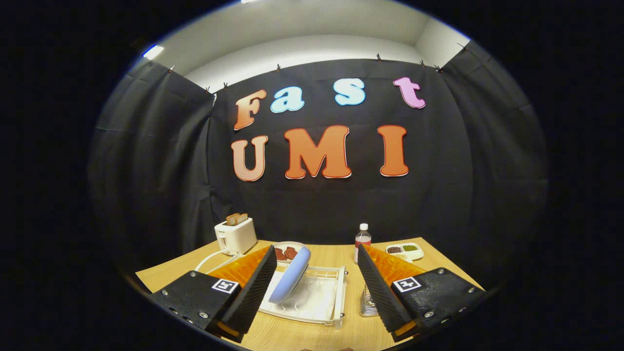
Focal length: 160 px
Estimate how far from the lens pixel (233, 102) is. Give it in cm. 90.7 cm
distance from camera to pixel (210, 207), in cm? 89.7 cm
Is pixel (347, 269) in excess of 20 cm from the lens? yes
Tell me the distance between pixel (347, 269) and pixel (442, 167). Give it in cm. 72.7 cm
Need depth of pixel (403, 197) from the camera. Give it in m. 0.696 m
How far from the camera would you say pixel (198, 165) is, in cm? 85.5 cm
